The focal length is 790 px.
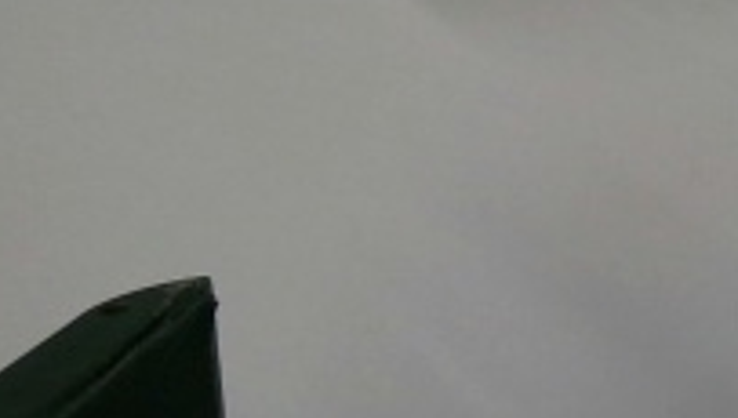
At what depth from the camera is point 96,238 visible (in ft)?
0.74

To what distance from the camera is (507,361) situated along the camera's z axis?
0.17 meters

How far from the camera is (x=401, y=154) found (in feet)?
0.73

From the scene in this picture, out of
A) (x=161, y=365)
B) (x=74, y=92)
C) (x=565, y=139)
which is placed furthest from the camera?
(x=74, y=92)

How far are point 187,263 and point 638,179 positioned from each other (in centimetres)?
11.7

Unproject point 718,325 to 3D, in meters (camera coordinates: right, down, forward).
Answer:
(0.077, 0.026, 0.163)

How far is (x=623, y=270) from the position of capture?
0.18 m

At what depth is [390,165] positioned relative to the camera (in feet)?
0.73

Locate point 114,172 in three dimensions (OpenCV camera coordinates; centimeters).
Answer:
(-7.0, -1.0, 24.4)

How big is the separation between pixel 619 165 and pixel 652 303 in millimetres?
45

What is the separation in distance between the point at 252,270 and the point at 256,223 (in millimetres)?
16

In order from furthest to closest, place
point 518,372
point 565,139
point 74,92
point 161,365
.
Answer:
point 74,92 → point 565,139 → point 518,372 → point 161,365

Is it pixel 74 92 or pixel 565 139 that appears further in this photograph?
pixel 74 92

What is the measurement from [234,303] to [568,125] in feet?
0.33

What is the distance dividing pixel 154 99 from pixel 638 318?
0.543 ft

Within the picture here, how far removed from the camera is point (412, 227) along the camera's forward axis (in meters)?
0.20

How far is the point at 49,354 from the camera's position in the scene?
7.8 cm

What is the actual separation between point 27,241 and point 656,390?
170mm

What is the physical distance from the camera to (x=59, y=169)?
25.0cm

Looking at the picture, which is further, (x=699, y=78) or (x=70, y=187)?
(x=70, y=187)

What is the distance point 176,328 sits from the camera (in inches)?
3.31

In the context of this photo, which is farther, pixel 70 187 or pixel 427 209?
pixel 70 187

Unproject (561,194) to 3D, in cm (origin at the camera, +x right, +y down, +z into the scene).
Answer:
(5.0, -0.4, 20.0)
